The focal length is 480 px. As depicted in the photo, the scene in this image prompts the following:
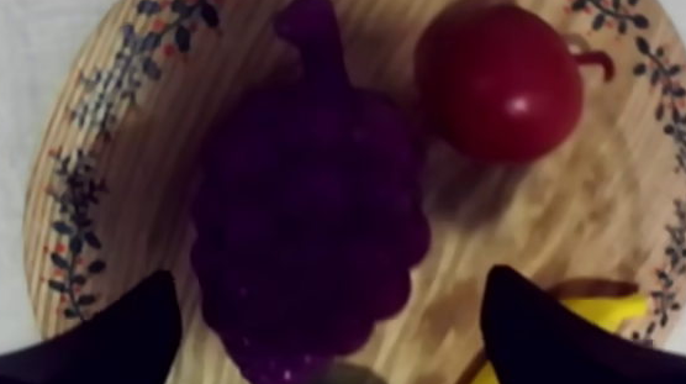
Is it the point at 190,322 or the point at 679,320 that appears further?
the point at 679,320

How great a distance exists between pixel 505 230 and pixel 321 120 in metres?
0.091

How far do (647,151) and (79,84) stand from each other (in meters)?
0.217

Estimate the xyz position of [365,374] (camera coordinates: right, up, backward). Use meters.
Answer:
(0.009, -0.077, -0.192)

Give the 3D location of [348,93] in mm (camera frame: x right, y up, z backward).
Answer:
(2, 27, -131)

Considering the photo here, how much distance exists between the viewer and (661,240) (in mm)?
189

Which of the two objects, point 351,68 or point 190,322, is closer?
point 351,68

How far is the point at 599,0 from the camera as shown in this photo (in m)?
0.146

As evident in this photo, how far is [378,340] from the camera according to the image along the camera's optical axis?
0.611 feet

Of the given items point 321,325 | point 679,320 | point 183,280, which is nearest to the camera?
point 321,325

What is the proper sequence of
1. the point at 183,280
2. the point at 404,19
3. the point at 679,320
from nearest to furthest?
the point at 404,19 → the point at 183,280 → the point at 679,320

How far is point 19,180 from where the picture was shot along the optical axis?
14.9cm

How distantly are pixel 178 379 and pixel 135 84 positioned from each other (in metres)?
0.119

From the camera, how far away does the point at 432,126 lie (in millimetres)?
153

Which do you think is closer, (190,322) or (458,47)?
(458,47)

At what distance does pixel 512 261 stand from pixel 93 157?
0.160m

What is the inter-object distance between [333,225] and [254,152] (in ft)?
0.092

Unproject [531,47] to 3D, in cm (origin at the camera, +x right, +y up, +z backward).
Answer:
(5.0, 3.9, -11.8)

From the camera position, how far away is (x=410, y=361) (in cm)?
19.2

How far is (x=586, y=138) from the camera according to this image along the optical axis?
0.166m

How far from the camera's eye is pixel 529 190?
0.171 meters

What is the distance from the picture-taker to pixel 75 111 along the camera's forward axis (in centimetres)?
14.0

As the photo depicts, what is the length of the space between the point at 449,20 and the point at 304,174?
0.070m
